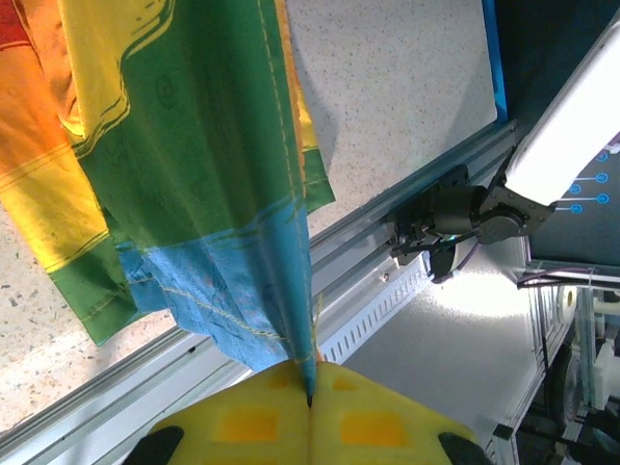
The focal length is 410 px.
(1) How far is the spot at x=419, y=113 from me, looking through this camera, in cm? Number only.
Solution: 51.7
(2) What's the depth of the spot at x=34, y=56 in this frame, in cm? Number only.
Solution: 22.5
(3) I need the depth offset of the spot at x=596, y=350 relative to the spot at x=467, y=216, please. Measure in cm. Number only.
Solution: 67.7
(4) What's the depth to the spot at x=556, y=258, in cm? Number only.
Solution: 77.2
